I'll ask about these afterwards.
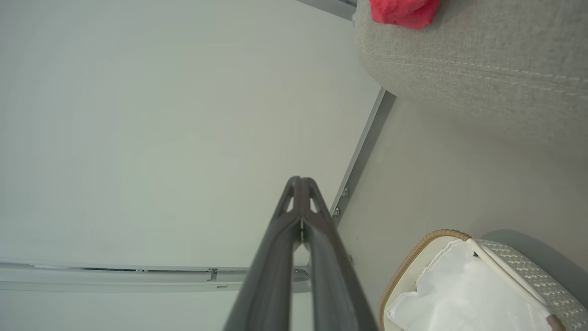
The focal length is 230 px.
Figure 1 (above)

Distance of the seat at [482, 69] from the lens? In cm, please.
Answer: 16.0 centimetres
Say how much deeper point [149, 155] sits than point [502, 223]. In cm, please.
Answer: 25.2 centimetres
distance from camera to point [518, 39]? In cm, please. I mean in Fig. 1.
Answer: 13.0 centimetres
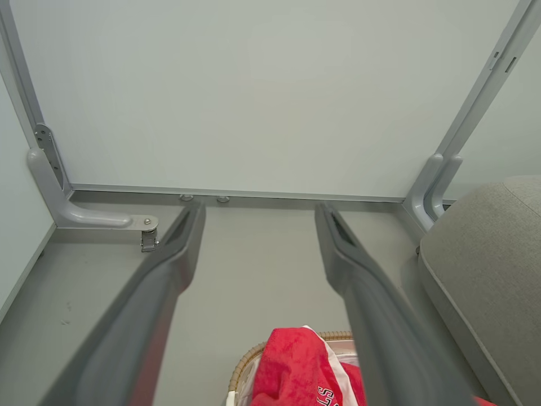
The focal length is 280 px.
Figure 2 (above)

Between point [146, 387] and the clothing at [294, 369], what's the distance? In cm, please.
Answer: 31.3 centimetres
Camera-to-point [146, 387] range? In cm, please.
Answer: 6.1 centimetres
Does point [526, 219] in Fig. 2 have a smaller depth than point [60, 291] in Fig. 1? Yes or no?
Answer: Yes
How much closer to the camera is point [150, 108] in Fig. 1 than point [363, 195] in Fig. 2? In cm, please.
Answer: 22.6 centimetres
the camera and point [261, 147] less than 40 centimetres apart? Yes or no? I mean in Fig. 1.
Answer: No
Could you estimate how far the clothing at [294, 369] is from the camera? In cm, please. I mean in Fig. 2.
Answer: 32.8 centimetres
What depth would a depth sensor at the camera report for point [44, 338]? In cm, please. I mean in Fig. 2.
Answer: 45.7 centimetres
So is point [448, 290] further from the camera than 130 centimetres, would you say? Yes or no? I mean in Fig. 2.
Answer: No
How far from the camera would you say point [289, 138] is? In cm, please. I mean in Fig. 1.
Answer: 70.1 centimetres
